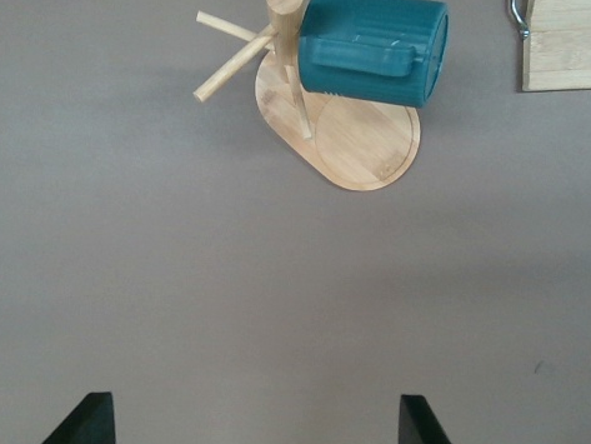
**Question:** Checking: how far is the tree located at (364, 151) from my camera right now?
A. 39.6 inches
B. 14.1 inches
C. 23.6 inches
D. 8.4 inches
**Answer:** C

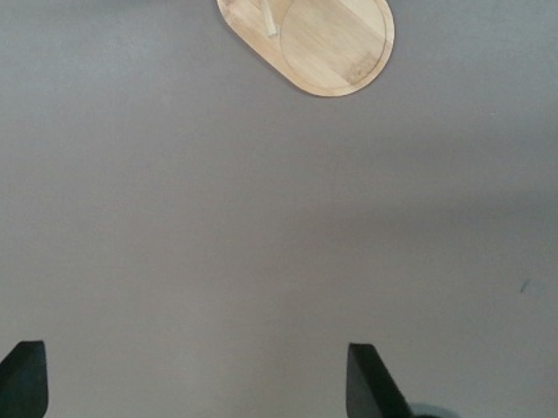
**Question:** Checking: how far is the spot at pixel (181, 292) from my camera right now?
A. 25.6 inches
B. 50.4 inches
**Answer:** A

